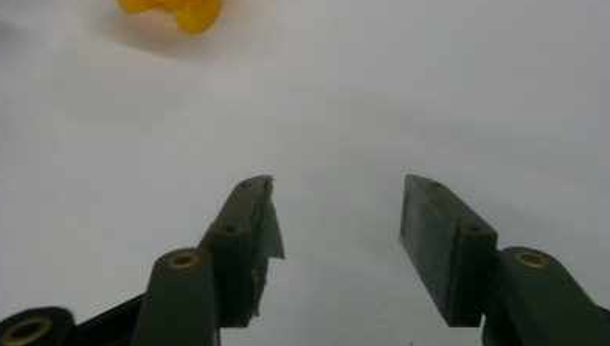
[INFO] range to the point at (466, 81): 0.20 metres
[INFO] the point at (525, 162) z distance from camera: 0.17 metres
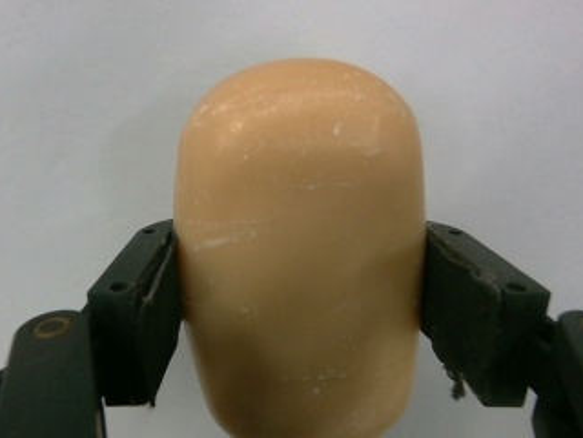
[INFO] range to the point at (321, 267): 0.08 metres
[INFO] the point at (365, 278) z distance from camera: 0.08 metres
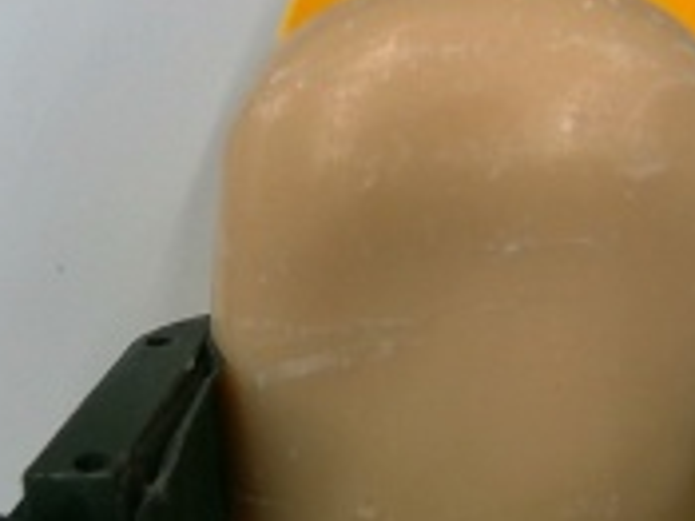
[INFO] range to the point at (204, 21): 0.24 metres
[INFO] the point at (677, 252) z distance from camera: 0.08 metres
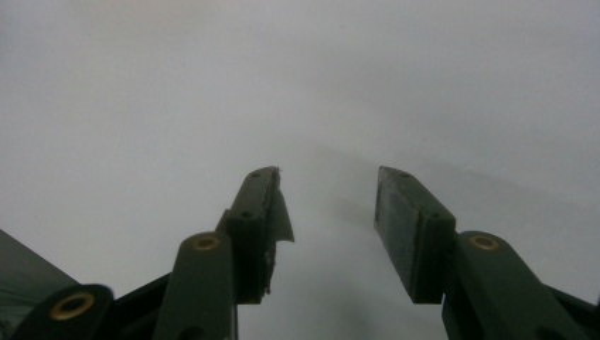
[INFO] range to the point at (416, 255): 0.08 metres
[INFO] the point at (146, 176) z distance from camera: 0.17 metres
